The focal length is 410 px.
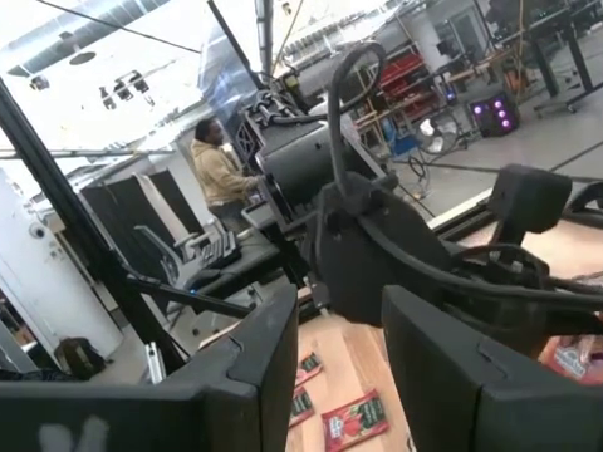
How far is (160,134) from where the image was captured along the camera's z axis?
4.35 m

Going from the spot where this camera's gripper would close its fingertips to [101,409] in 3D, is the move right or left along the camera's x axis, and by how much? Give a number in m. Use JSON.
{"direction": "left", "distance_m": 0.028}

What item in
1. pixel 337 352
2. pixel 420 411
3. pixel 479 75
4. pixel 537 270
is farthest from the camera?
pixel 479 75

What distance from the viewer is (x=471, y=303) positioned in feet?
0.72

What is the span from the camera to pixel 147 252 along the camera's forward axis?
145.53 inches

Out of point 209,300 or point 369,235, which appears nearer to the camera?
point 369,235

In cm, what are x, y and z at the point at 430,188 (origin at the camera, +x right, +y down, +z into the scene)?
(127.6, -36.7, 404.4)

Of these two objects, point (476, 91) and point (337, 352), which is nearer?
point (337, 352)

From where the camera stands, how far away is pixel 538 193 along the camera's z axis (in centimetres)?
25.4

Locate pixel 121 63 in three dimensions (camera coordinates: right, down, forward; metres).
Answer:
(-1.822, -1.645, 4.109)

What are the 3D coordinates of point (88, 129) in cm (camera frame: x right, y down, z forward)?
(-216.0, -97.5, 412.2)

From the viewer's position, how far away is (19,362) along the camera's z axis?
359.0 centimetres

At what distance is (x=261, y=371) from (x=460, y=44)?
518.0 cm

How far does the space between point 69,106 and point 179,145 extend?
1.09 m

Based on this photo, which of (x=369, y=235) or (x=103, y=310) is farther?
(x=103, y=310)

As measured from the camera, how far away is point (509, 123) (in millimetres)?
4383

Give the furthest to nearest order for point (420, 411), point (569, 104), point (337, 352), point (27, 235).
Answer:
1. point (569, 104)
2. point (27, 235)
3. point (337, 352)
4. point (420, 411)

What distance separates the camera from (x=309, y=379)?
594 mm

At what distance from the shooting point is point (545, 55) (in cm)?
433.4

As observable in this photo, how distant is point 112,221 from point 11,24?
196.8cm

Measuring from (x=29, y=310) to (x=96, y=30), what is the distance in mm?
2710

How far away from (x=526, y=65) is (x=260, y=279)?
4.53m

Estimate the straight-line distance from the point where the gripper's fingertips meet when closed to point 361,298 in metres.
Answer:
0.10

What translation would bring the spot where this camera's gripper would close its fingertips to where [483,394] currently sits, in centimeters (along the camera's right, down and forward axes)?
(1.6, 0.5, -5.1)

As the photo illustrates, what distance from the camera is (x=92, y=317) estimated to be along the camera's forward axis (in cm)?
411.8

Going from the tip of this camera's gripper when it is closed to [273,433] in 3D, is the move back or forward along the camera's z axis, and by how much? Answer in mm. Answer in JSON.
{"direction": "back", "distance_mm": 39}

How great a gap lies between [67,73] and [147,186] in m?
1.31
